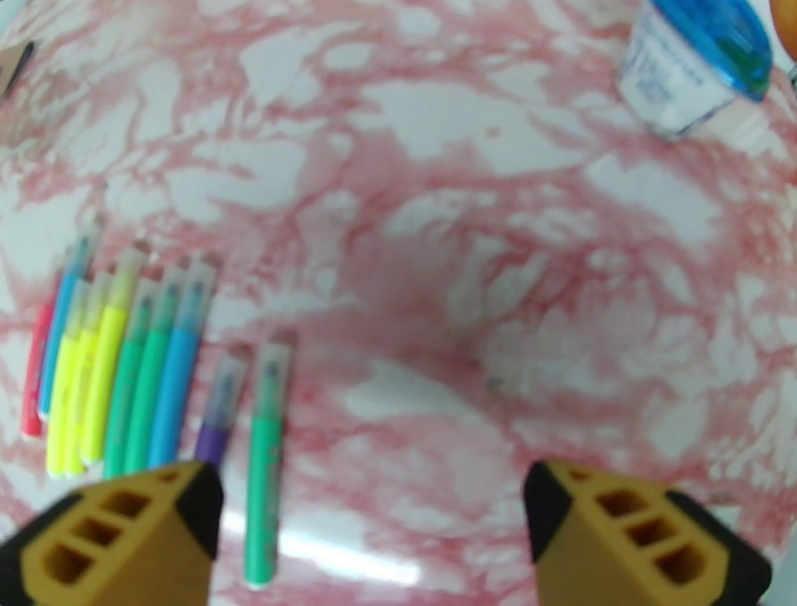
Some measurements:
(1) What advance is still needed to bring the fingertips level with the green pen at x=275, y=356, in inches? Just the number.
Solution: 4.1
(2) Would a move to the left bring the gripper in line with the green pen at x=275, y=356?
Solution: Yes.
(3) From the TCP, which is closer: the purple pen at x=230, y=371 or the green marker at x=131, y=354?
Solution: purple pen
